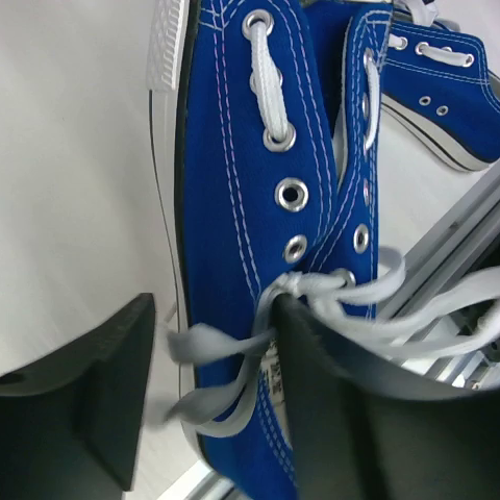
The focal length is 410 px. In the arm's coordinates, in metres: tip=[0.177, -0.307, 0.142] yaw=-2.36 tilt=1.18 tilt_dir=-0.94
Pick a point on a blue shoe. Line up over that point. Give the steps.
Blue shoe: at (266, 202)
Going straight down, the gripper lands at: (213, 303)
Offset right in the picture ≈ 0.006 m
Offset up in the picture ≈ 0.028 m
Picture right, in the arm's axes = (cos(yaw), sin(yaw)) = (cos(-2.36), sin(-2.36)) = (-0.710, -0.704)
Picture up, in the arm's axes = (-sin(yaw), cos(yaw)) = (0.704, -0.710)
Move = offset right × picture right + offset up × picture up = 0.006 × (-0.710, -0.704) + 0.028 × (0.704, -0.710) = (0.015, -0.024) m
Goal = tip + move = (0.177, -0.307) + (0.015, -0.024) = (0.192, -0.331) m
Distance to move = √(0.015² + (-0.024)²) = 0.028 m
Lined up to begin with (within 0.02 m)? 0.028 ≥ 0.02, so no
